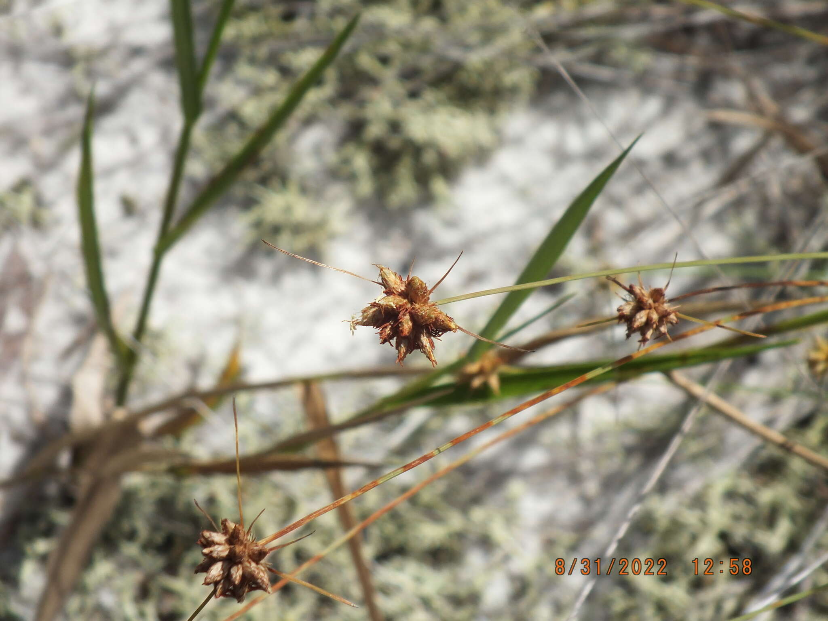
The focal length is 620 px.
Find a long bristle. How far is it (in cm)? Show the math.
Location: (237, 463)
Edges: (234, 396), (243, 527)
Span in pixels = √((243 - 234)² + (527 - 396)²) = 131 px
Real span ≈ 1.6 cm
Distance = focal length · real span / span in pixels = 620 · 1.6 / 131 = 7.6 cm
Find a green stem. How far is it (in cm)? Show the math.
Location: (155, 261)
Edges: (120, 405), (190, 122)
Span in pixels = √((190 - 120)² + (405 - 122)²) = 292 px
Real span ≈ 5.5 cm
Distance = focal length · real span / span in pixels = 620 · 5.5 / 292 = 11.7 cm
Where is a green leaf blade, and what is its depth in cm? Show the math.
Location: (569, 372)
Edges: (387, 406), (794, 343)
Span in pixels = √((794 - 387)² + (406 - 343)²) = 412 px
Real span ≈ 6.4 cm
Distance = focal length · real span / span in pixels = 620 · 6.4 / 412 = 9.6 cm
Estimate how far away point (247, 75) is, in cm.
17.2
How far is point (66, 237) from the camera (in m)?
0.160
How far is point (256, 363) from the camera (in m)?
0.166
